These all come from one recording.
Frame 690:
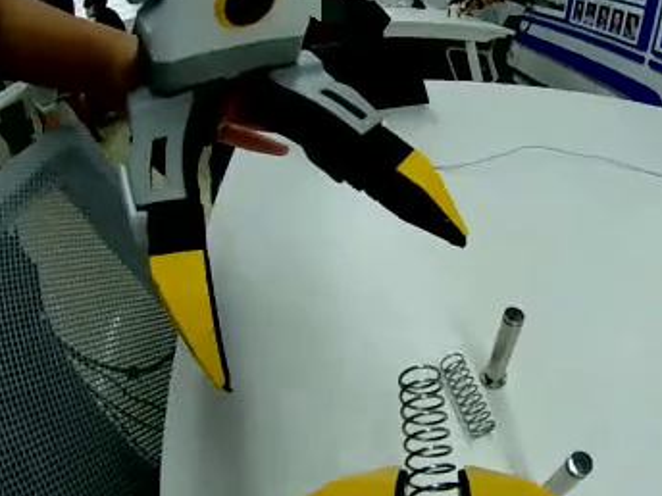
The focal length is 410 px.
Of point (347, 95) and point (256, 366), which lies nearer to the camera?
Point (347, 95)

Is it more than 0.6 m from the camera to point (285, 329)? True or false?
False

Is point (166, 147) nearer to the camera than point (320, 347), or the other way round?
Point (166, 147)

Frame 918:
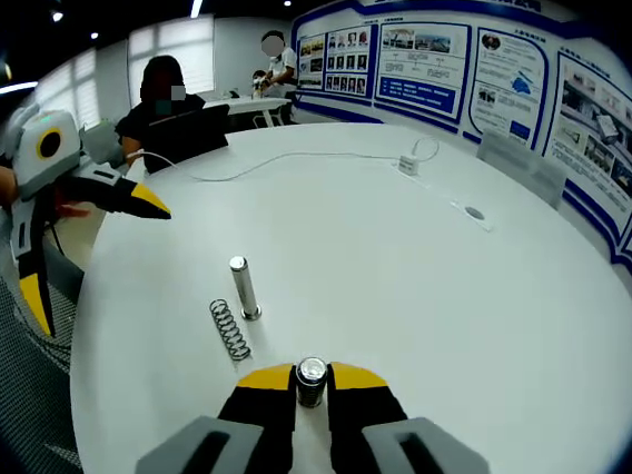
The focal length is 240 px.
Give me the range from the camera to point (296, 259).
Around 0.23 m

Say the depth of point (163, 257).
Around 0.22 m

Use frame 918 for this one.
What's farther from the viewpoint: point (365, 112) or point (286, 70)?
Point (365, 112)

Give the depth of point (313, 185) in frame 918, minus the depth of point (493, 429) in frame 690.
0.18 m

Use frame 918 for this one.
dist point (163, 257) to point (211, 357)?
Around 0.14 m

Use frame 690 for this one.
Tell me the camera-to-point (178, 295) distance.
Around 0.14 m

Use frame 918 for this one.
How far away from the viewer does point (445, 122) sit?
Around 1.83 m

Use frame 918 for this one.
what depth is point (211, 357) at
Around 0.14 m

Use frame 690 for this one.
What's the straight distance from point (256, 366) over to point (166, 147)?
Around 0.15 m

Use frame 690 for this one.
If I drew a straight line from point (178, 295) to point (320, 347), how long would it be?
Around 0.13 m

